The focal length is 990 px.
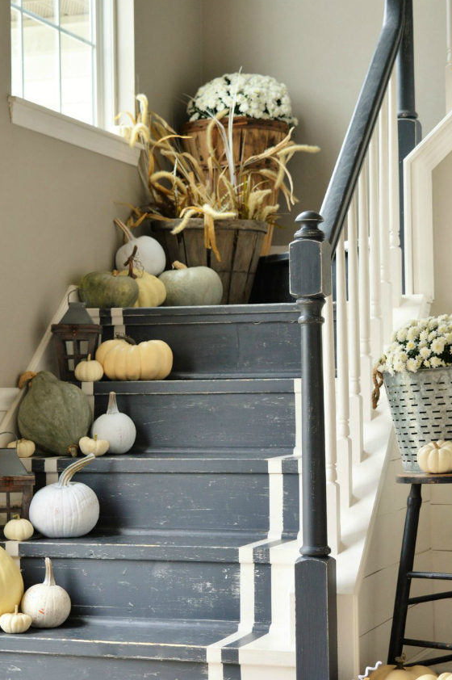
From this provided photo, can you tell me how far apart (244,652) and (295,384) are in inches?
38.6

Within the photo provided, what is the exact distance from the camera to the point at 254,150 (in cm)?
440

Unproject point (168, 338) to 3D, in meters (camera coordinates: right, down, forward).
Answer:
(-0.20, 0.00, 3.51)

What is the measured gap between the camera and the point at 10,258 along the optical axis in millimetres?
3346

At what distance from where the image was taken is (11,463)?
9.71 feet

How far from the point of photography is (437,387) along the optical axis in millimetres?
2573

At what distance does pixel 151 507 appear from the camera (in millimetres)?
2906

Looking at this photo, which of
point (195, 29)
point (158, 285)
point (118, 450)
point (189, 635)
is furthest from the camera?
point (195, 29)

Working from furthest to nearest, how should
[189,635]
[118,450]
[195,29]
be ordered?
[195,29] > [118,450] > [189,635]

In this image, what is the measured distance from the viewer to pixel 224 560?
8.41 feet

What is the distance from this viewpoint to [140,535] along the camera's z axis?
2828 millimetres

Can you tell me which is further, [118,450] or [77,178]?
[77,178]

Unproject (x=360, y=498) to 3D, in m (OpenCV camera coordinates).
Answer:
(0.36, 0.43, 2.67)

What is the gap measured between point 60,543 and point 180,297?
4.25 feet

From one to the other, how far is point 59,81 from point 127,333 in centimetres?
115

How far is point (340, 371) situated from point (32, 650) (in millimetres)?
1078

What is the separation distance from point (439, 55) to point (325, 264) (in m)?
2.39

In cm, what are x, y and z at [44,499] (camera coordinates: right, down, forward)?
(-52, 46, 285)

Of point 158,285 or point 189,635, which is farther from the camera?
point 158,285

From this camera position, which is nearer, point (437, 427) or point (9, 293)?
point (437, 427)

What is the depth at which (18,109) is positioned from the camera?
11.3ft

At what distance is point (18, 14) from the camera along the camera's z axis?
3.79 metres

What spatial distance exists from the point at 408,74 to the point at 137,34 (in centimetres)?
121
